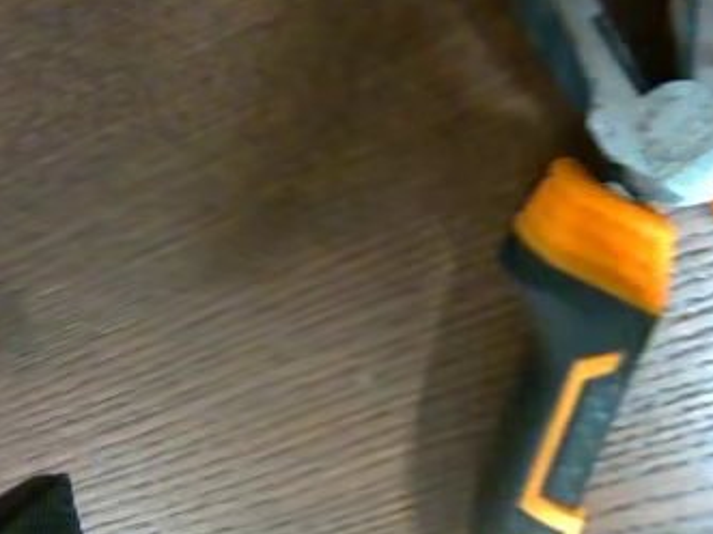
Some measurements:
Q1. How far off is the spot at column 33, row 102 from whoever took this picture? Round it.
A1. approximately 0.11 metres

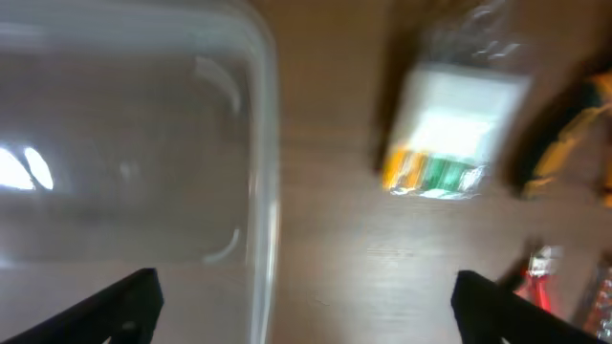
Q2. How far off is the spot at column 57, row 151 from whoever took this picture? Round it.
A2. approximately 0.21 metres

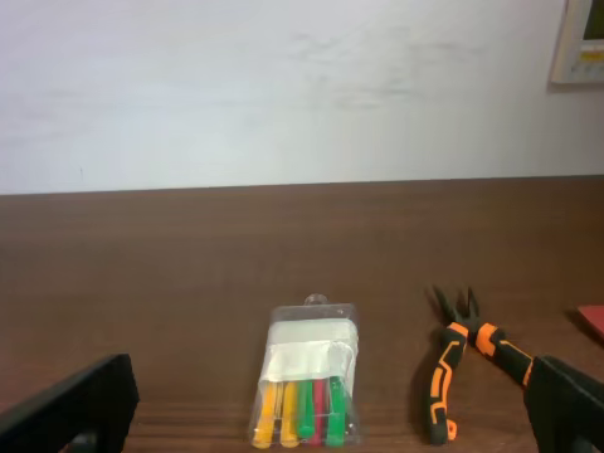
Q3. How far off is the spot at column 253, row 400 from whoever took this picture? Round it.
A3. approximately 0.29 metres

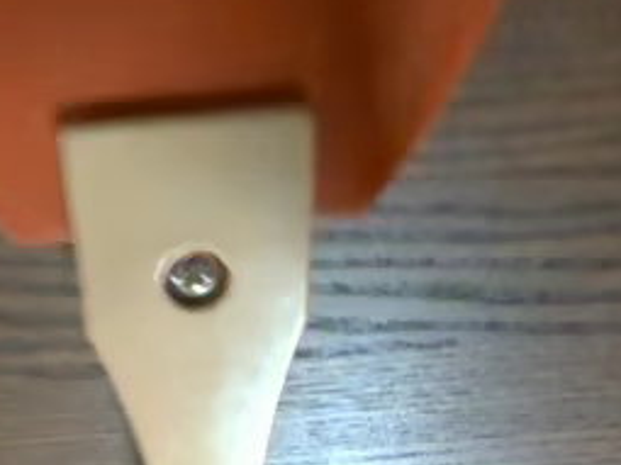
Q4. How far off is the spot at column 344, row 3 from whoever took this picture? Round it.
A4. approximately 0.11 metres

